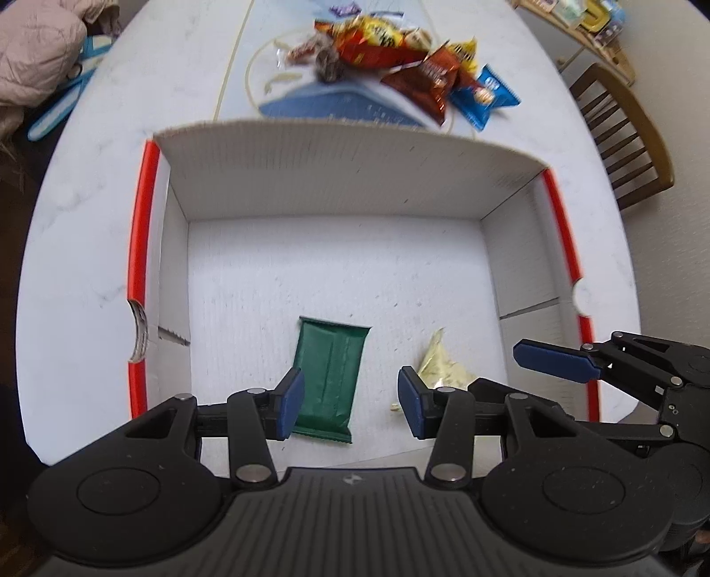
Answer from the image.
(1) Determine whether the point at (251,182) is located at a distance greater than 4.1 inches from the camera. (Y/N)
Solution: Y.
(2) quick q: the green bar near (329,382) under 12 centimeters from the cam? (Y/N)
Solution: N.
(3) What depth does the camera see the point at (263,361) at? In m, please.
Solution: About 0.238 meters from the camera.
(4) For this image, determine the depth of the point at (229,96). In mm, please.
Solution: Maybe 285 millimeters.
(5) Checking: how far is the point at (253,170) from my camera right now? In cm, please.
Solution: Its depth is about 20.1 centimeters.
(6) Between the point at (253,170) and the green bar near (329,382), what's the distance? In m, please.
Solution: I'd say 0.156 meters.
